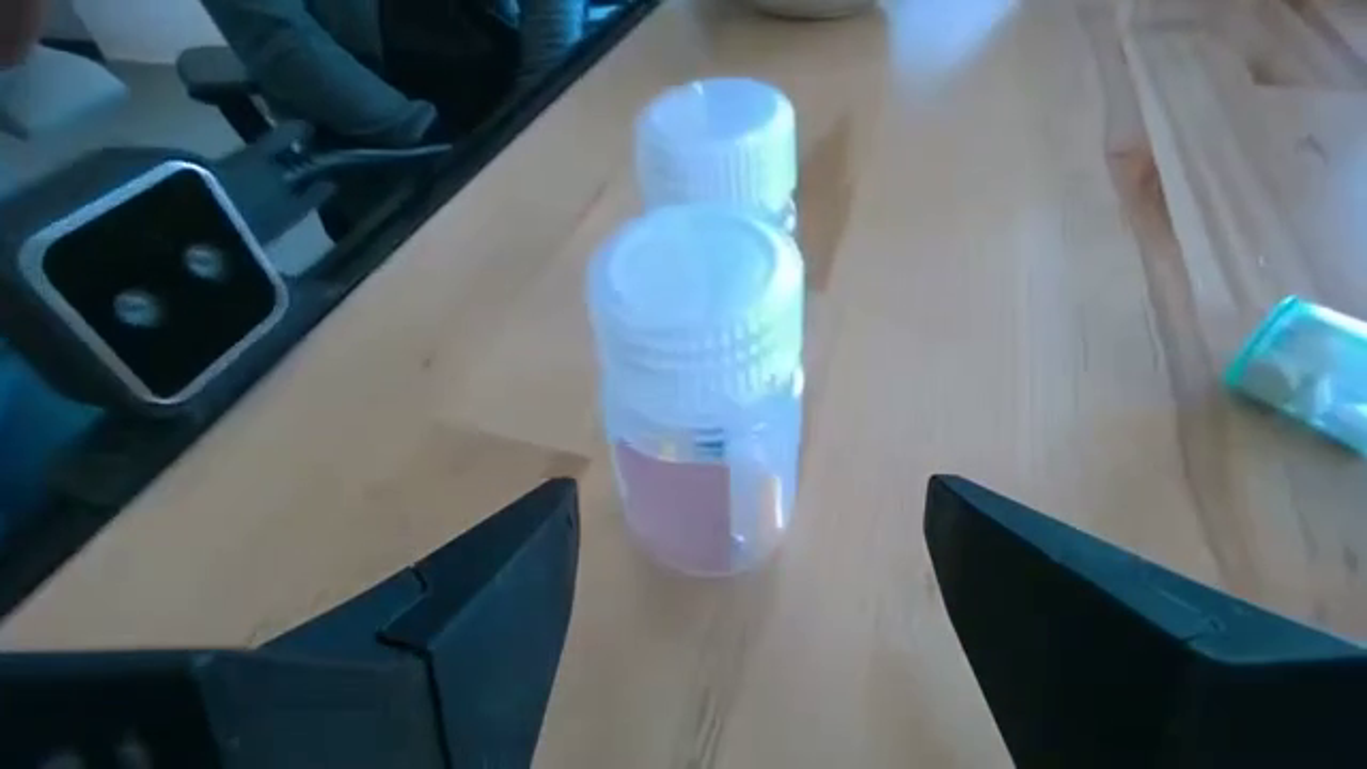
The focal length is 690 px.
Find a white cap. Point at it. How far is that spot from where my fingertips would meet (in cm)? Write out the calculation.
Where the fingertips would meet: at (764, 503), depth ≈ 10.9 cm
White cap: at (718, 124), depth ≈ 13.2 cm
Ahead = object depth − fingertip depth = 13.2 − 10.9 = 2.3 cm
Right of the fingertips ≈ -0.7 cm
Down from the fingertips ≈ -6.8 cm
Straight-line distance = √(ahead² + right² + down²) = √(2.3² + (-0.7)² + (-6.8)²) = 7.2 cm
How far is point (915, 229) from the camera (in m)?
0.21
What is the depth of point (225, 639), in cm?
12.8
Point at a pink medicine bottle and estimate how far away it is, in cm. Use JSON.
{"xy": [695, 276], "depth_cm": 9.8}
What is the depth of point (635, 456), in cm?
11.2
